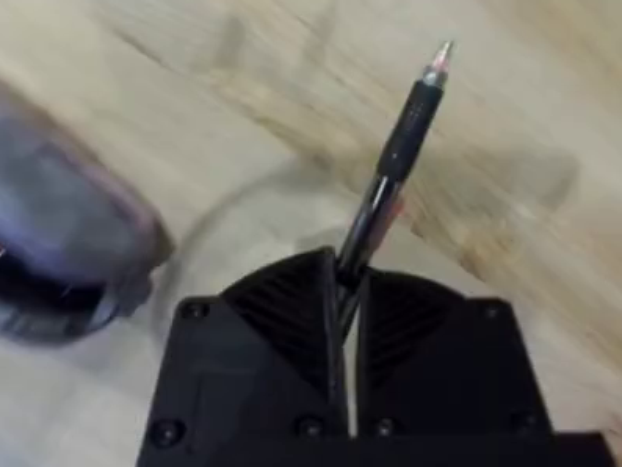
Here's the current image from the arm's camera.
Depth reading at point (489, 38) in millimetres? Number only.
320

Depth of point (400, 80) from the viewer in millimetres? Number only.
322

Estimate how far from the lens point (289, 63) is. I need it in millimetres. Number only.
319

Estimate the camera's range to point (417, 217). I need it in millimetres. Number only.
331

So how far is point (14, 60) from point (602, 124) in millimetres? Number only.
332

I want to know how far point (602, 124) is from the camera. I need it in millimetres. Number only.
327

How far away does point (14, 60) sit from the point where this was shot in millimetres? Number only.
316

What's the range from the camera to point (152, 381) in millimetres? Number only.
339

